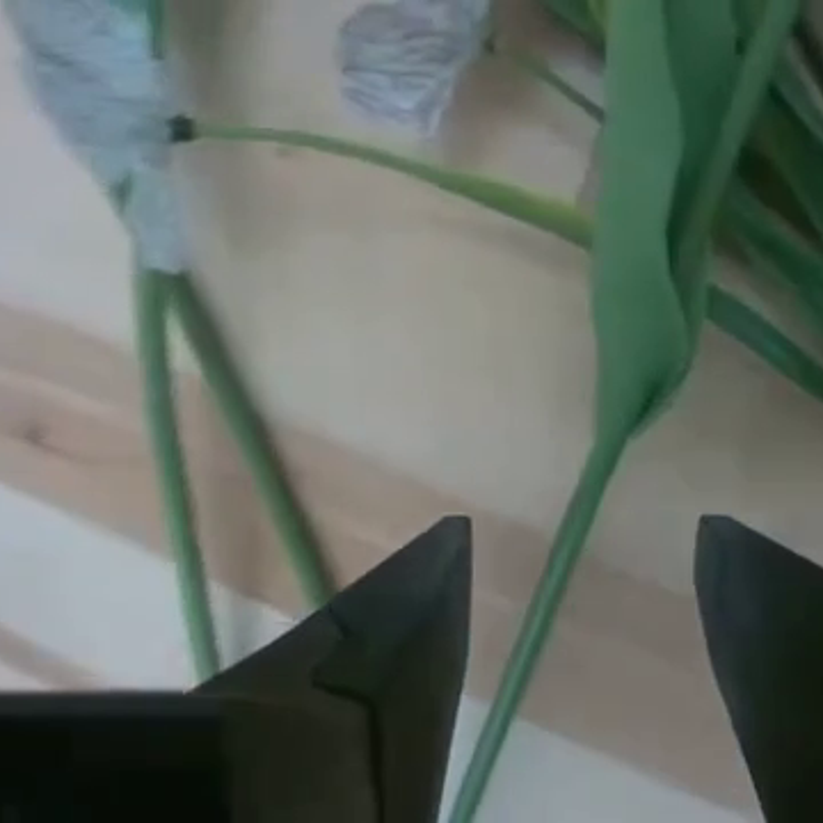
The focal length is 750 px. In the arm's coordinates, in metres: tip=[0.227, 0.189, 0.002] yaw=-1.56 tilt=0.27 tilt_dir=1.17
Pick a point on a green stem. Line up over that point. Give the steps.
Green stem: pixel (225, 380)
Spot straight below the gripper: (598, 511)
Error right in the picture ~ -0.069 m
Error up in the picture ~ 0.017 m
Picture right, in the arm's axes = (cos(yaw), sin(yaw)) = (cos(-1.56), sin(-1.56)) = (0.011, -1.000)
Picture up, in the arm's axes = (-sin(yaw), cos(yaw)) = (1.000, 0.011)
Move = error right * picture right + error up * picture up = -0.069 * (0.011, -1.000) + 0.017 * (1.000, 0.011) = (0.016, 0.069) m
New position = tip + move = (0.227, 0.189) + (0.016, 0.069) = (0.243, 0.258) m
Length of the move = sqrt(0.016**2 + 0.069**2) = 0.071 m
Lined up before the move (within 0.02 m)? 0.071 >= 0.02, so no
